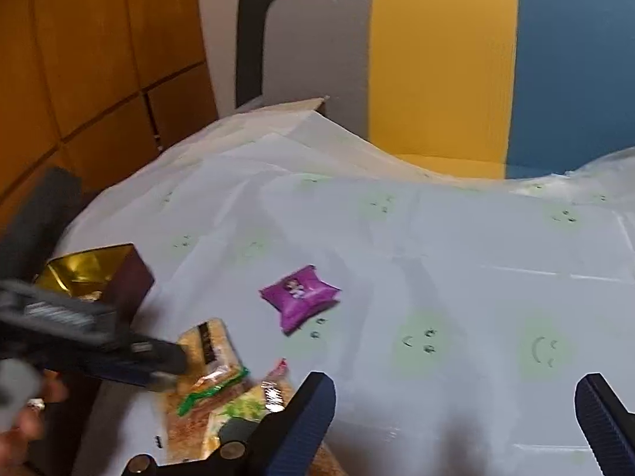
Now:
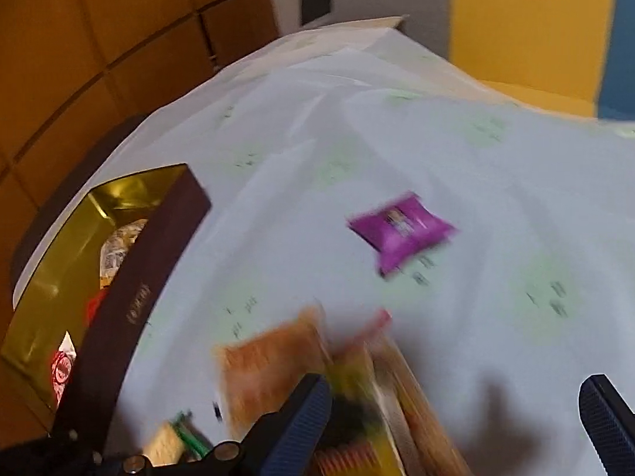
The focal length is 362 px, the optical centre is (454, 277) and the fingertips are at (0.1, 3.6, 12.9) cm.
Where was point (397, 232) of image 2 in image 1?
[295, 298]
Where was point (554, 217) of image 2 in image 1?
[431, 275]
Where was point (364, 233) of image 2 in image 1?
[271, 300]
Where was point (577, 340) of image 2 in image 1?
[445, 374]
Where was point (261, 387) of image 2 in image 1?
[191, 421]
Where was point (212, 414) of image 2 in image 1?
[156, 446]
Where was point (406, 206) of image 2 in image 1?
[302, 277]
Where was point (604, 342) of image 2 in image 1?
[471, 373]
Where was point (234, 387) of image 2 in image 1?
[172, 423]
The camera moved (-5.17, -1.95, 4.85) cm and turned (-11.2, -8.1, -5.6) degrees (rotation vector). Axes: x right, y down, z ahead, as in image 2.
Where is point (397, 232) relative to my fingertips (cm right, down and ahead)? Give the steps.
In image 1: (295, 298)
Lens distortion: too large to triangulate
Depth ≈ 23.1 cm
Right of the camera = (x − centre x) × depth / focal length = (397 − 454) × 23.1 / 362 = -3.6 cm
Down from the camera = (y − centre y) × depth / focal length = (232 − 277) × 23.1 / 362 = -2.9 cm
From the fingertips = (right, down, depth) − fingertips = (-3.6, -2.9, 23.1) − (0.1, 3.6, 12.9) = (-3.7, -6.5, 10.2) cm
Would closing now pinch that exact spot? no
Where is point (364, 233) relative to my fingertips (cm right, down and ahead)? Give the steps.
In image 1: (271, 300)
Lens distortion: too large to triangulate
Depth ≈ 24.7 cm
Right of the camera ≈ -6.3 cm
Down from the camera ≈ -3.1 cm
From the fingertips = (right, down, depth) − fingertips = (-6.3, -3.1, 24.7) − (0.1, 3.6, 12.9) = (-6.4, -6.7, 11.8) cm
Would closing now pinch that exact spot? no
